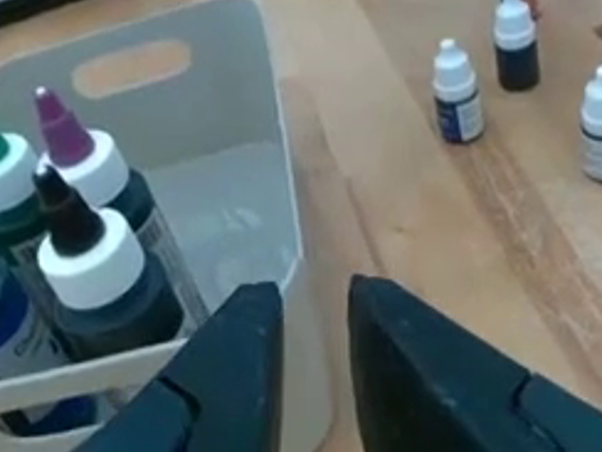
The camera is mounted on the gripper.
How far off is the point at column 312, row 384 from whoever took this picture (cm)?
25.5 centimeters.

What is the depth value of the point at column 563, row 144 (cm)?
35.4 centimeters.

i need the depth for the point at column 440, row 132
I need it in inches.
14.7 inches.

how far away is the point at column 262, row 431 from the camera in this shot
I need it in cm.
7.0 centimeters.

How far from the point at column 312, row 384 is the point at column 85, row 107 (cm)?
19.5 centimeters.

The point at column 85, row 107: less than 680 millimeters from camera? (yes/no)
Yes.

